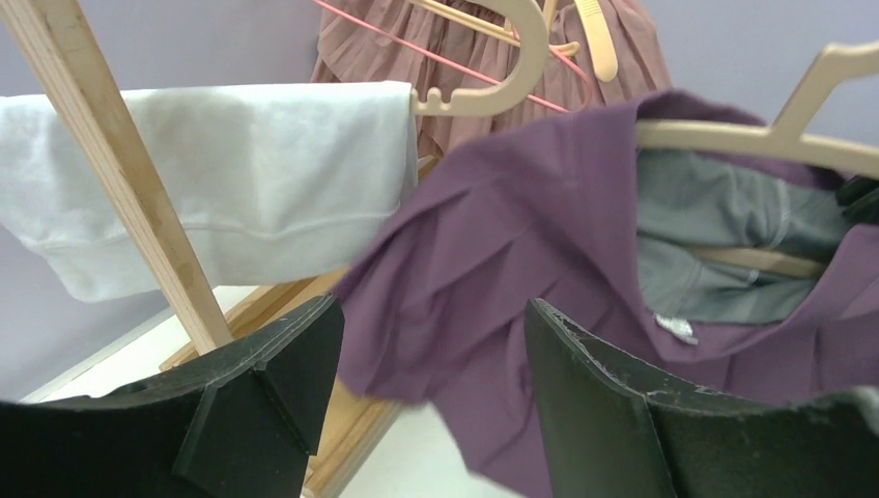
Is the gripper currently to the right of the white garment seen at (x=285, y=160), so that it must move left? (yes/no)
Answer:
yes
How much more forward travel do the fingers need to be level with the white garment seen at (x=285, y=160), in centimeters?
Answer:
about 12.8 centimeters
